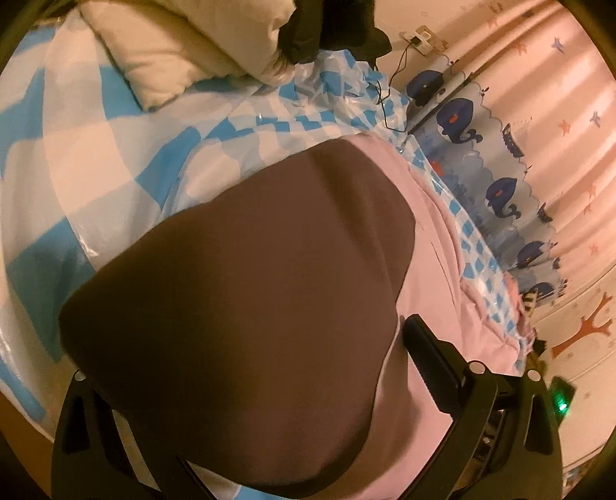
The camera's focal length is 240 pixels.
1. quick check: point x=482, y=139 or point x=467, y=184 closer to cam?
point x=482, y=139
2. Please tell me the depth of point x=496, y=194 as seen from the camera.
35.0 inches
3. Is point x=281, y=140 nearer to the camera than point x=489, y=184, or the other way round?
point x=281, y=140
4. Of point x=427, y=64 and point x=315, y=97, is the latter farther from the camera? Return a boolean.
false
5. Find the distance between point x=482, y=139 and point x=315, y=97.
34.3 inches
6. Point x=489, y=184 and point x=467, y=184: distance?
5.1 inches
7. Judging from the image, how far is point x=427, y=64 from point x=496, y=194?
28.0 inches
